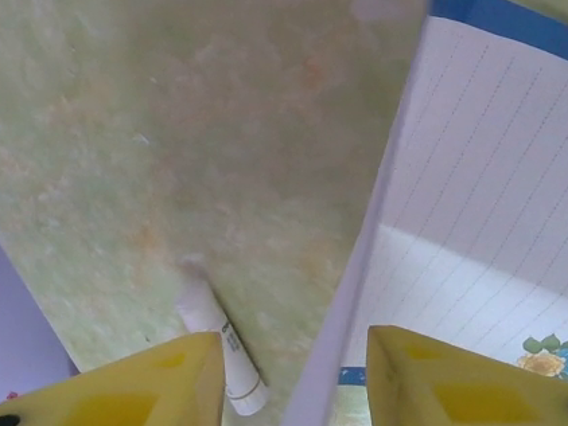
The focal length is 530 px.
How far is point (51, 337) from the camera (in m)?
0.66
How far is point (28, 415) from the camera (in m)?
0.06
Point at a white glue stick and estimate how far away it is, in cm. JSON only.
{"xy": [202, 313], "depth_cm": 33.5}
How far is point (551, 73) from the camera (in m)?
0.17
